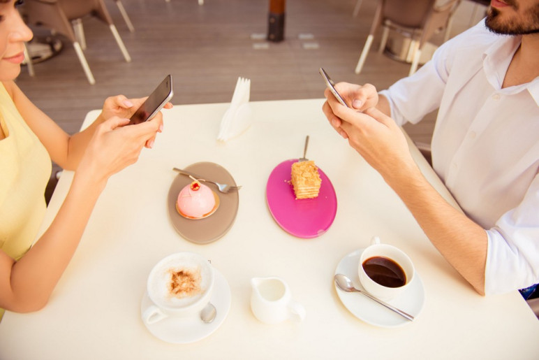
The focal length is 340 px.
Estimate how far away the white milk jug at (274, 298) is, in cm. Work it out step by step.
Opposite edges: (250, 309), (304, 309)
Actual span across the view ≈ 12.3 cm
Span in pixels = 304 - 250 = 54 px
Depth = focal length × actual span / span in pixels = 340 × 12.3 / 54 = 77.4 cm
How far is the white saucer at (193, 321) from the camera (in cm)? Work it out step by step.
Opposite edges: (143, 321), (231, 292)
Actual span across the view ≈ 21.5 cm
Span in pixels = √((231 - 143)² + (321 - 292)²) = 93 px
Depth = focal length × actual span / span in pixels = 340 × 21.5 / 93 = 78.6 cm
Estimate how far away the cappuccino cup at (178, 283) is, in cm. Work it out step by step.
Opposite edges: (179, 252), (179, 317)
Actual span across the view ≈ 14.3 cm
Span in pixels = 317 - 252 = 65 px
Depth = focal length × actual span / span in pixels = 340 × 14.3 / 65 = 74.8 cm
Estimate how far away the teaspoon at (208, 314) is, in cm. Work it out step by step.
Opposite edges: (215, 307), (202, 321)
Actual span across the view ≈ 4.5 cm
Span in pixels = √((215 - 202)² + (321 - 307)²) = 19 px
Depth = focal length × actual span / span in pixels = 340 × 4.5 / 19 = 80.5 cm
